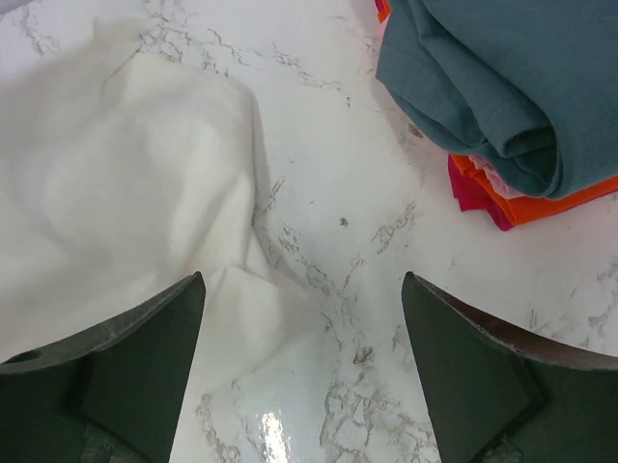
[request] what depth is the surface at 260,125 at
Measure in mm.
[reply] Looking through the camera, the surface at 260,125 is about 290 mm away.
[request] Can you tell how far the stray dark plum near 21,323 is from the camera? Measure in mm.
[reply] I can't answer that: there isn't a stray dark plum in the photo.
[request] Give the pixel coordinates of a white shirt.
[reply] 117,175
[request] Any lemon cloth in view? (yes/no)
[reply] No
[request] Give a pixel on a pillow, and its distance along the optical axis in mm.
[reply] I can't answer that: there isn't a pillow in the photo.
